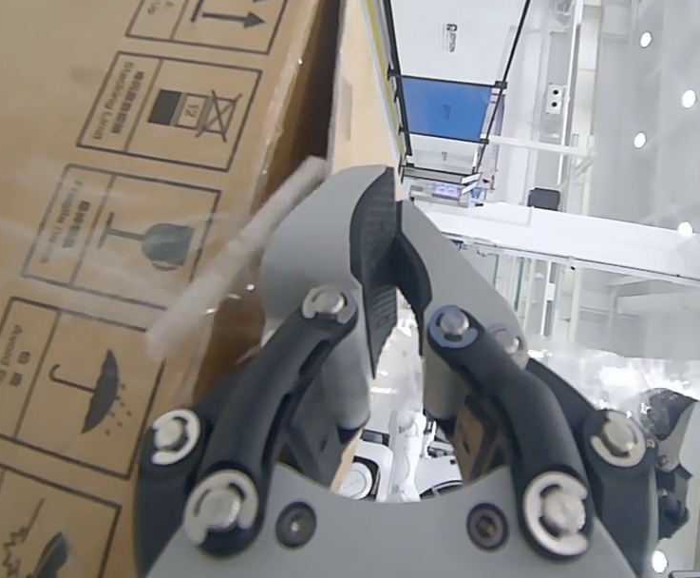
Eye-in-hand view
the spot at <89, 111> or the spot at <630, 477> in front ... the spot at <630, 477>
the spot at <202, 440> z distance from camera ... 8 cm
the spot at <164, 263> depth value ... 12 cm
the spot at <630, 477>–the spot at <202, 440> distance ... 7 cm
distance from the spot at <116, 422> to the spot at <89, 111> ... 9 cm
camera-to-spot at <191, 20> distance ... 13 cm
